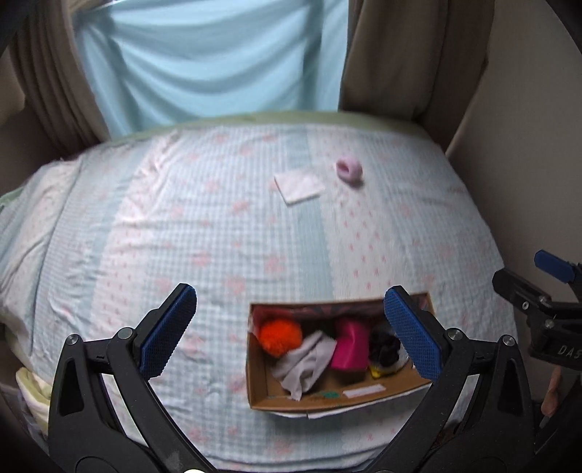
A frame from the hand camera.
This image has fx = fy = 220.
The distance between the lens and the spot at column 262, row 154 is 64.1 centimeters.
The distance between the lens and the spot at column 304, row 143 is 67.1 centimeters.
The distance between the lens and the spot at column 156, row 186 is 57.3 centimeters.
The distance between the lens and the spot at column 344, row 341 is 34.1 centimeters.
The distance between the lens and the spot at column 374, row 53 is 58.4 centimeters.
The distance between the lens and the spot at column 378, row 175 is 61.0 centimeters.
